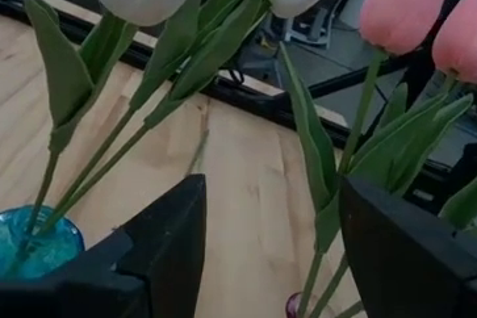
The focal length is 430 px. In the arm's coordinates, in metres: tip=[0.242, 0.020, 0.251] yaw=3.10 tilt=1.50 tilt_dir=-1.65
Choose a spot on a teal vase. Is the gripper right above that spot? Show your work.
Teal vase: at (24, 245)
Going straight down, the gripper lands: below the image
Error right in the image: about -0.088 m
Error up in the image: about 0.120 m
Image right, in the arm's axes = (cos(yaw), sin(yaw)) = (cos(3.10), sin(3.10)) = (-0.999, 0.042)
Image up, in the arm's axes = (-sin(yaw), cos(yaw)) = (-0.042, -0.999)
Move = error right * image right + error up * image up = -0.088 * (-0.999, 0.042) + 0.120 * (-0.042, -0.999) = (0.083, -0.124) m
Target = tip + move = (0.242, 0.020) + (0.083, -0.124) = (0.325, -0.104) m
Length of the move = sqrt(0.083^2 + (-0.124)^2) = 0.149 m
Lined up (within 0.02 m)? 0.149 >= 0.02, so no
